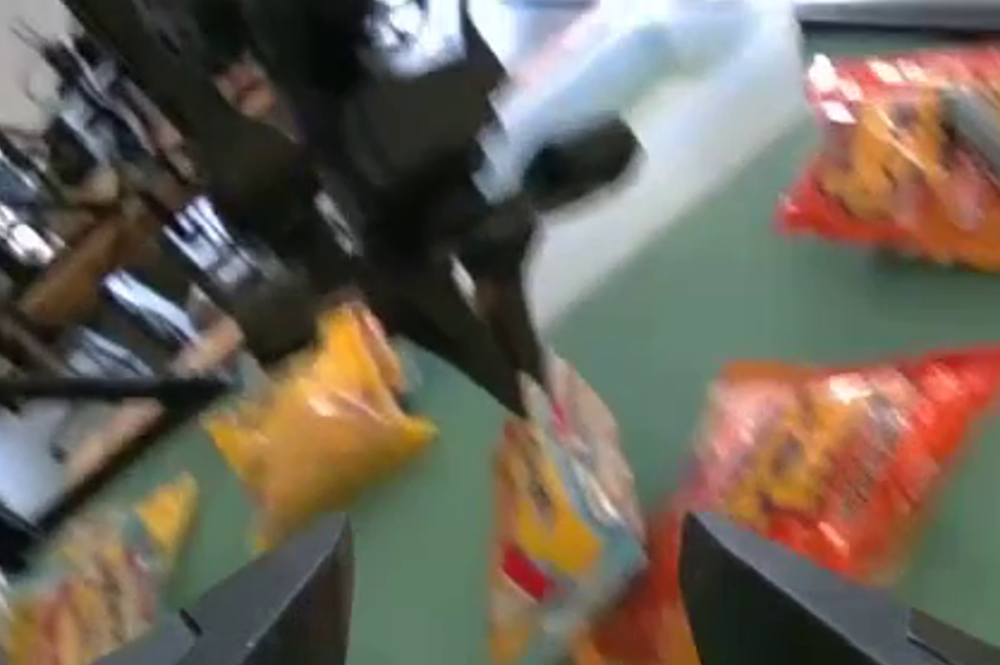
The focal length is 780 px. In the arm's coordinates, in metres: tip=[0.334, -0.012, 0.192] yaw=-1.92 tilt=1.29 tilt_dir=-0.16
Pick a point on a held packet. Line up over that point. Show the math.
Held packet: pixel (551, 522)
Going straight down, the gripper lands: below the image
Error right in the image ~ -0.051 m
Error up in the image ~ 0.121 m
Image right, in the arm's axes = (cos(yaw), sin(yaw)) = (cos(-1.92), sin(-1.92)) = (-0.342, -0.940)
Image up, in the arm's axes = (-sin(yaw), cos(yaw)) = (0.940, -0.342)
Move = error right * image right + error up * image up = -0.051 * (-0.342, -0.940) + 0.121 * (0.940, -0.342) = (0.131, 0.007) m
Goal = tip + move = (0.334, -0.012) + (0.131, 0.007) = (0.465, -0.005) m
Length of the move = sqrt(0.131**2 + 0.007**2) = 0.131 m
Lined up before moving (within 0.02 m)? 0.131 >= 0.02, so no
